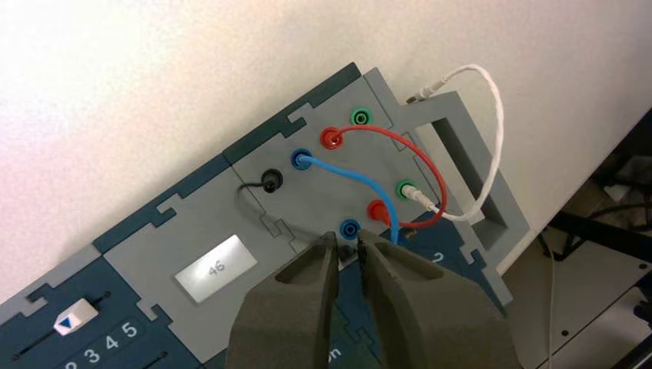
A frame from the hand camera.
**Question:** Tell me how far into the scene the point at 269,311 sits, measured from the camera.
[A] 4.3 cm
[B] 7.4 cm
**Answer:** [B] 7.4 cm

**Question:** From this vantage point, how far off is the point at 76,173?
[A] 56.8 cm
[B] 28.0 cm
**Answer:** [B] 28.0 cm

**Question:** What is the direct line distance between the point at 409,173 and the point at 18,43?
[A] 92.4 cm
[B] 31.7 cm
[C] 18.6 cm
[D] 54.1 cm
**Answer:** [B] 31.7 cm

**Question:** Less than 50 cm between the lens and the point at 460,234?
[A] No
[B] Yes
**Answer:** [B] Yes

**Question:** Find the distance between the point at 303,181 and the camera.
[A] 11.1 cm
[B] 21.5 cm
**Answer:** [B] 21.5 cm

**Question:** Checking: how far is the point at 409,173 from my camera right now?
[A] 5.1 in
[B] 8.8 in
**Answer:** [B] 8.8 in

